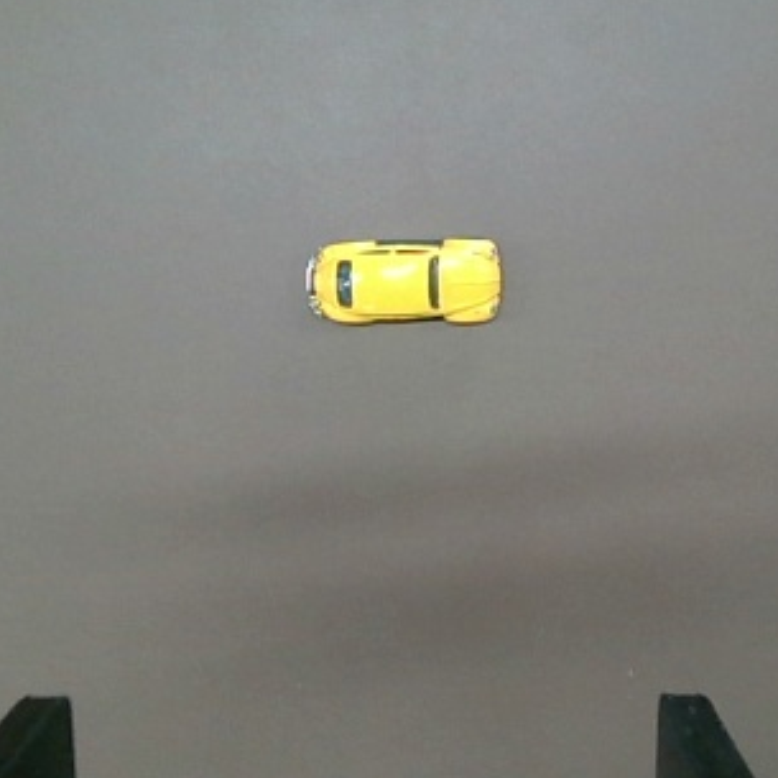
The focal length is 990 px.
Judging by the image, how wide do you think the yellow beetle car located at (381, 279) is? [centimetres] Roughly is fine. 4
